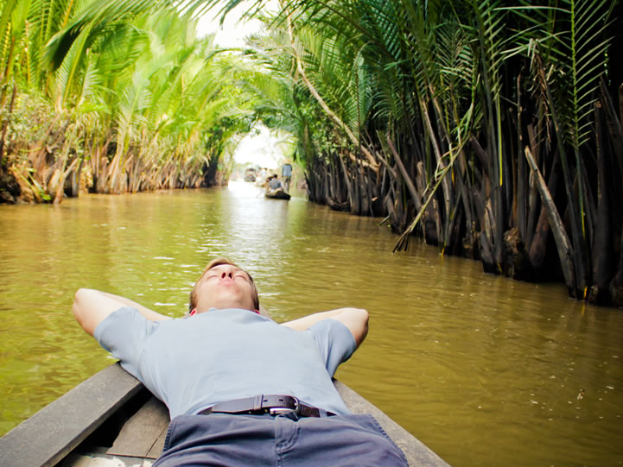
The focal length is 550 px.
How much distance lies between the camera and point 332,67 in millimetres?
10738

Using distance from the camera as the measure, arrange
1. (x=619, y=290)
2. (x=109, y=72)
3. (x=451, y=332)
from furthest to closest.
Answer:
(x=109, y=72) → (x=619, y=290) → (x=451, y=332)

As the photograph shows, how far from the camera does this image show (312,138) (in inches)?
780

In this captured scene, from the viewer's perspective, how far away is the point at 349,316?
2016 millimetres

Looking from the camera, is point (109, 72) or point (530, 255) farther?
point (109, 72)

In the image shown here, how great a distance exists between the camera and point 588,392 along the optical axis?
2.80 metres

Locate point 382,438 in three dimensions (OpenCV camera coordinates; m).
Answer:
(0.16, 0.47, 1.26)

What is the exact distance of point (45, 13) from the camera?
11.2 metres

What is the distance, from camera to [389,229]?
445 inches

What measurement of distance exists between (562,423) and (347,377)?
37.1 inches

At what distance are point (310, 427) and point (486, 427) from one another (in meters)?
1.34

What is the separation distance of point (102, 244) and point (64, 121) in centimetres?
752

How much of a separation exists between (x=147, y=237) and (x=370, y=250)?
3.11m

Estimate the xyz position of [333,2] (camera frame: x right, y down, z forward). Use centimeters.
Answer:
(29, -312, 749)

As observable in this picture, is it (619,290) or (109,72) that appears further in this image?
(109,72)

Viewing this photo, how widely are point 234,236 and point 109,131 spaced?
11.6 meters

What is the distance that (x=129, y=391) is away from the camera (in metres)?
1.65

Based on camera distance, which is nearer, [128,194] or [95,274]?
[95,274]

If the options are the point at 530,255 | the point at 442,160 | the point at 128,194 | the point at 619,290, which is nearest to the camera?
the point at 619,290

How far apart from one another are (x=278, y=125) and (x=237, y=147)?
27.0 metres

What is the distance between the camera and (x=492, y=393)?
2697 mm

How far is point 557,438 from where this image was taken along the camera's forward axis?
2268 millimetres

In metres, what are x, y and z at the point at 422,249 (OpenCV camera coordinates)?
(1.63, 0.23, 8.30)
